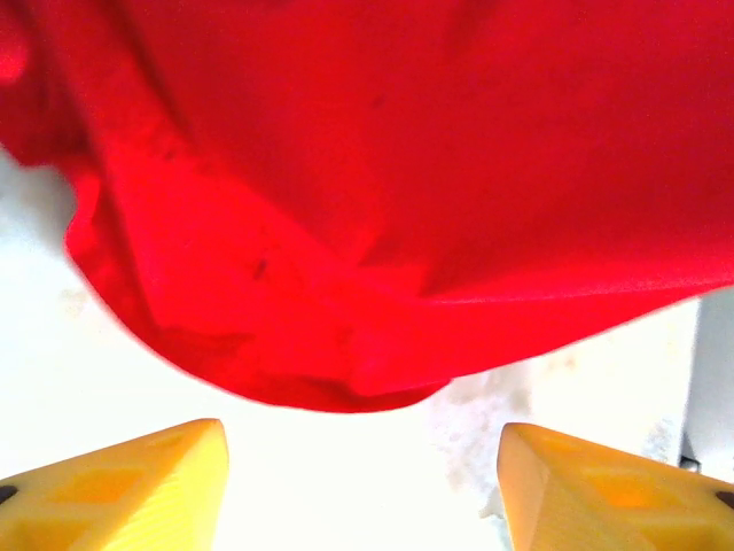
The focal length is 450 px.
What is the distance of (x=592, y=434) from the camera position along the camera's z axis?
0.416 meters

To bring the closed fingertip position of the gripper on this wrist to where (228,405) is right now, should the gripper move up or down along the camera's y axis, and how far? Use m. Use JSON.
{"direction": "down", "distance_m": 0.025}

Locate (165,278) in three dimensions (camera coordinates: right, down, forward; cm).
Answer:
(-7.9, 0.0, 18.3)

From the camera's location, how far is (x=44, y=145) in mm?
156

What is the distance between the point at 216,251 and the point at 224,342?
0.133ft

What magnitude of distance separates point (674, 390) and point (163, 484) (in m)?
0.608

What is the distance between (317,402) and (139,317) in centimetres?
9.7

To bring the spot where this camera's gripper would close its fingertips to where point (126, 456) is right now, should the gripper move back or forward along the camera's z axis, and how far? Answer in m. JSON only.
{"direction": "back", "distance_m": 0.020}

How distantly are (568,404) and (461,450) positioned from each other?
132mm

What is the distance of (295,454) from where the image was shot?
9.28 inches

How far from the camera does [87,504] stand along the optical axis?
61 millimetres

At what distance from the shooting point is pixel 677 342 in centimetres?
50.5

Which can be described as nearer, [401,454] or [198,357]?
[198,357]

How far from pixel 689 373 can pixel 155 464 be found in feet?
2.100

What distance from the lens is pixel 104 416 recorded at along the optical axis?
0.597 feet

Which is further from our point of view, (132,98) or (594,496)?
(132,98)

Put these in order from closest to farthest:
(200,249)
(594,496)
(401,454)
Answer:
(594,496)
(200,249)
(401,454)

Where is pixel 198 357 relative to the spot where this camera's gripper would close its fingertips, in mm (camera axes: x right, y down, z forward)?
(-70, 0, 101)

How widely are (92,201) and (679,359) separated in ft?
1.958

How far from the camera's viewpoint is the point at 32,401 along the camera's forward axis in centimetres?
16.8

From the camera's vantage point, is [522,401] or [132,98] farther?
[522,401]

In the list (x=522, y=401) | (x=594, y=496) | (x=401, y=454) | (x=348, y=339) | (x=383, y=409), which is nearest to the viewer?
(x=594, y=496)

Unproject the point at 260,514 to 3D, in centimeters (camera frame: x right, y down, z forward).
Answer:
(-5.0, 12.0, 22.8)

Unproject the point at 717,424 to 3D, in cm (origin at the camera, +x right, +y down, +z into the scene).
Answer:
(45.9, 18.5, 57.1)

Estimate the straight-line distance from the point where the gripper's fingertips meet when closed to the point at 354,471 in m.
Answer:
0.183

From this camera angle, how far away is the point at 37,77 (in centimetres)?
15.0

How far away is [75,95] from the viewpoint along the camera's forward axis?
6.08 inches
